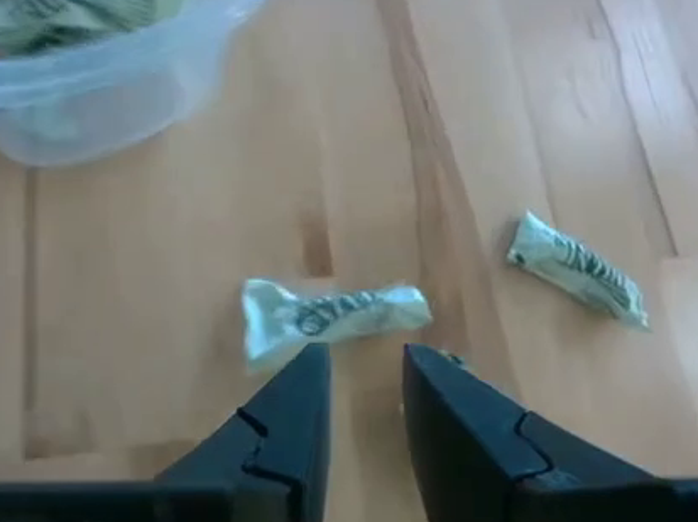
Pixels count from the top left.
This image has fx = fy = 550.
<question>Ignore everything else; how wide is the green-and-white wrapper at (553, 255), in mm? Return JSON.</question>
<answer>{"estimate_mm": 16}</answer>
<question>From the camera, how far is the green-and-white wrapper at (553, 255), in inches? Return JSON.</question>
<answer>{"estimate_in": 7.4}</answer>
